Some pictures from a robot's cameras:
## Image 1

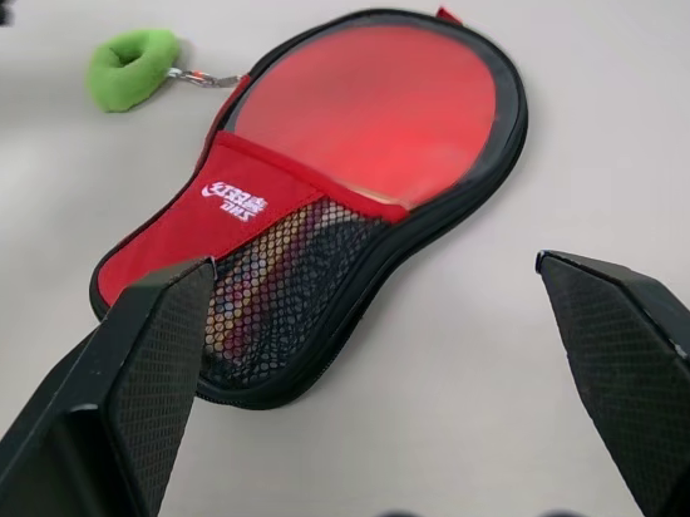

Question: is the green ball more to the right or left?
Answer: left

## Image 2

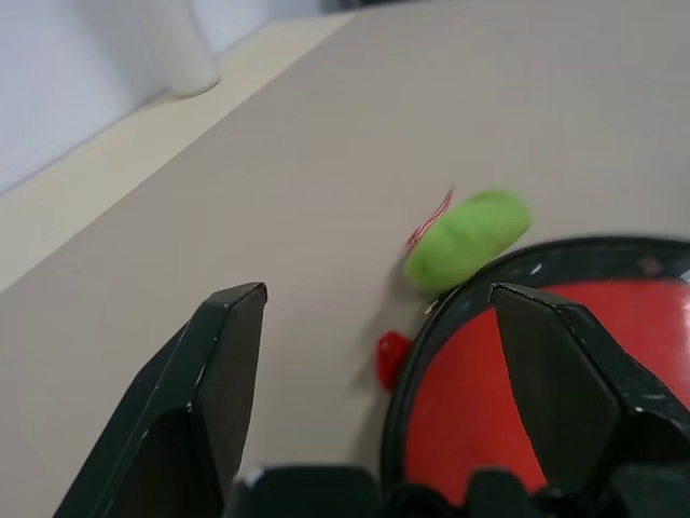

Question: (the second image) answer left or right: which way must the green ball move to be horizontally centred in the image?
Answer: left

